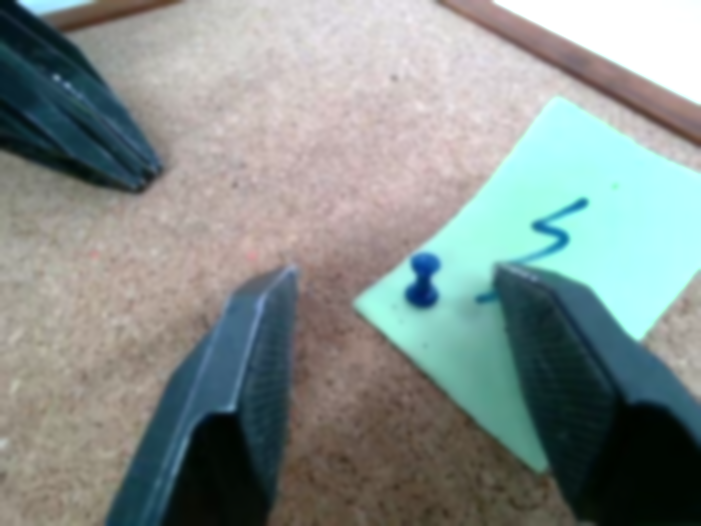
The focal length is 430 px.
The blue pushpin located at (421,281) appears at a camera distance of 100mm.
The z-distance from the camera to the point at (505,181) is 130mm.
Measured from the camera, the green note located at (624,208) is 119mm away.
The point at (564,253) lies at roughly 111mm from the camera.
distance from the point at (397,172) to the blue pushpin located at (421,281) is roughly 47mm
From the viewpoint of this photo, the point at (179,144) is 145mm away.
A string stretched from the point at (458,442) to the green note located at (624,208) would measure 82mm.
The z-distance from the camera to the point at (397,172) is 134mm.
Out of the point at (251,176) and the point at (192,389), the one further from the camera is the point at (251,176).
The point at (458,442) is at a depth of 86mm.
